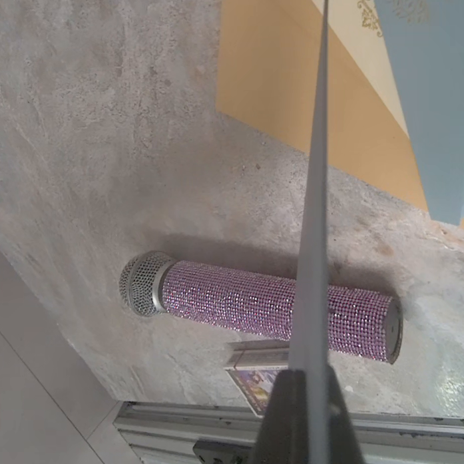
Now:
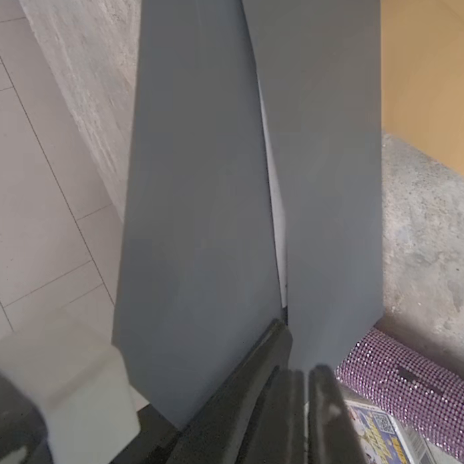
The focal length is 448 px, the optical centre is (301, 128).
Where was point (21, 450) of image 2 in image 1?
moved
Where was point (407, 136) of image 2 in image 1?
[282, 135]
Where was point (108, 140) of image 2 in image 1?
out of view
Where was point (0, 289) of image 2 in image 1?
out of view
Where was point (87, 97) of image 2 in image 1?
out of view
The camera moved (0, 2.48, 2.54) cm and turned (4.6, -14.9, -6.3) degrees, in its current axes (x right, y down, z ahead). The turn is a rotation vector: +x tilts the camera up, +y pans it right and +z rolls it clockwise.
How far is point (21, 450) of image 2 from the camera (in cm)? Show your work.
Same point in image 1: it moved, so can't triangulate
Estimated depth ≈ 10.3 cm
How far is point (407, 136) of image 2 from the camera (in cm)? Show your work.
Same point in image 1: (282, 135)
Lens distortion: small
With the camera's turn undone = (282, 135) rotated by (-4.6, 14.9, 6.3) degrees = (397, 176)
Parallax in y = 176 − 136 = 40 px
Pixels from centre = 176 − 128 = 48 px
Depth = (focal length × move down − pixels from centre × move ahead) ÷ parallax = (448 × 2.48 − 48 × 2.54) ÷ 40 = (1111.04 − 121.92) ÷ 40 = 989.12 ÷ 40 = 24.7 cm
